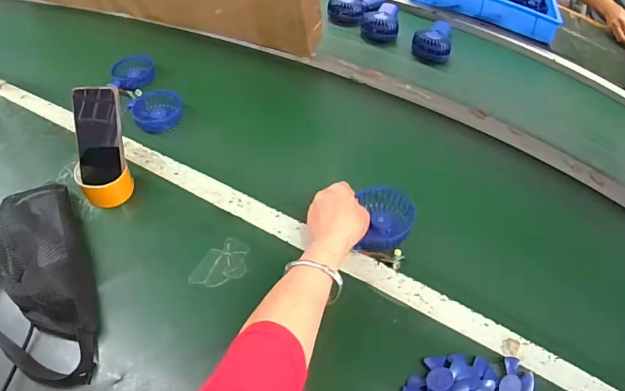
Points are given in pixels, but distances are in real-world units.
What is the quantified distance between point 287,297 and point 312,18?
559 millimetres

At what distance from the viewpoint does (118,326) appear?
0.493 meters

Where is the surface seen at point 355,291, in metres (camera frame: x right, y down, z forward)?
(0.056, 0.116, 0.541)

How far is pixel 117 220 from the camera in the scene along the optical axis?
595 mm

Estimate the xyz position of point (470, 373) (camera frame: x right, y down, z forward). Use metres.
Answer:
(0.191, 0.194, 0.457)

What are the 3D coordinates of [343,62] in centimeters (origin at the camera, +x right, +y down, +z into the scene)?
(7.1, -26.2, 86.4)

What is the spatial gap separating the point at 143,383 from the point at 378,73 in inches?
26.49

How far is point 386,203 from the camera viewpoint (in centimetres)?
59.5

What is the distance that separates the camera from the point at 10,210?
48.6cm

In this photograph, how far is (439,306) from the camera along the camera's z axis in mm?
526

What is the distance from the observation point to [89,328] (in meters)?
0.454

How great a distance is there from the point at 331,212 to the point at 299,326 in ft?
0.554

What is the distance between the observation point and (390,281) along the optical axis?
1.793 feet

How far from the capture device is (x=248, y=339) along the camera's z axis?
34.8cm

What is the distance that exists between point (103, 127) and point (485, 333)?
0.578 metres

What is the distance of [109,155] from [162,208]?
0.108 m

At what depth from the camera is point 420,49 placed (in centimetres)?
88.4

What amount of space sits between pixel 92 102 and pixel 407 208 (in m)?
0.465
